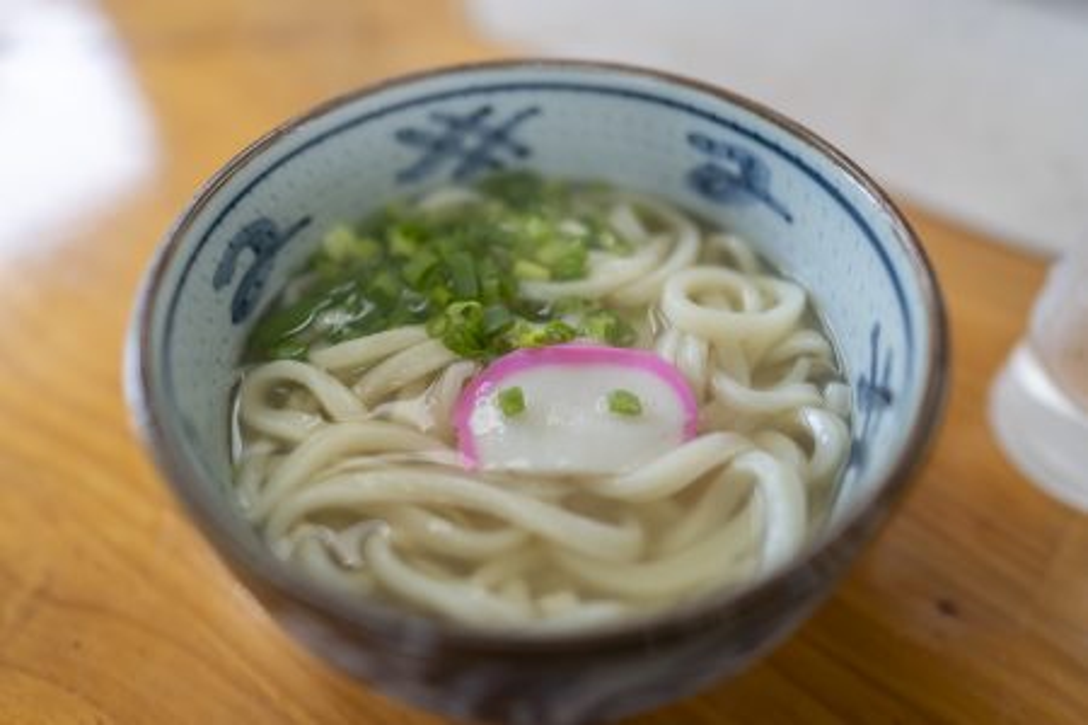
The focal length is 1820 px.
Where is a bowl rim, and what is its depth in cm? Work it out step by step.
Pixel: (530, 639)
Edges: (139, 428), (944, 399)
Apparent span = sqrt((944 - 139)^2 + (428 - 399)^2) = 806 px
Actual span: about 15.3 cm
Distance from the camera = focal length * actual span / apparent span = 1820 * 15.3 / 806 = 34.5 cm
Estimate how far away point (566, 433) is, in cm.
41.4
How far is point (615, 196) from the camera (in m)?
0.487
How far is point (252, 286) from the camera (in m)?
0.442
